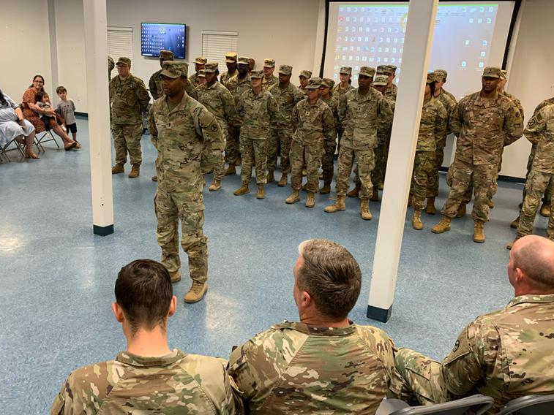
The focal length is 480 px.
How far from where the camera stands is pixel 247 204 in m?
6.08

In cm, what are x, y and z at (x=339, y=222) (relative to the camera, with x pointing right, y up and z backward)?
(73, -18, -566)

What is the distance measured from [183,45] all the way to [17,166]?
487 centimetres

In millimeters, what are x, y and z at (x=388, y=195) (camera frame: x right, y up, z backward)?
(730, 80, -3169)

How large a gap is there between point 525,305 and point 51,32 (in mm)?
12729

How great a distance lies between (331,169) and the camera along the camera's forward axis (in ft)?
22.4

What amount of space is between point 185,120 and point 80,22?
32.8 ft

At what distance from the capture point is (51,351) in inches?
111

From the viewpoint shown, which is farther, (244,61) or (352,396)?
(244,61)

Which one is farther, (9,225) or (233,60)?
(233,60)

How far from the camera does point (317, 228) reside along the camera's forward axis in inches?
213

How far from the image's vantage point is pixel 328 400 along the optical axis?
58.8 inches

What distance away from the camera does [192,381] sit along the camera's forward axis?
1393 mm

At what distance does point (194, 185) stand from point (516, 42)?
6502mm

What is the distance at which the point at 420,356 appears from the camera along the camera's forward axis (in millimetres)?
2059

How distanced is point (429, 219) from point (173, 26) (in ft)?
24.3

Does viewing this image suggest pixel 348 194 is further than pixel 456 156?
Yes

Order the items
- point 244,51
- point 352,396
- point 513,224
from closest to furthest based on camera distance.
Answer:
point 352,396
point 513,224
point 244,51

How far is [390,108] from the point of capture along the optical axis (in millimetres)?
5730

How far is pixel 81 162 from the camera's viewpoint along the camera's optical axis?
755 centimetres

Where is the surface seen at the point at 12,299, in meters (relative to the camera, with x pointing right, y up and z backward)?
(-1.92, -0.67, -3.38)

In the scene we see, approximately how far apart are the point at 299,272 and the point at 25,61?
12005 mm

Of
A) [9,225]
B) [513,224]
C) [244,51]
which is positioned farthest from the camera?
[244,51]
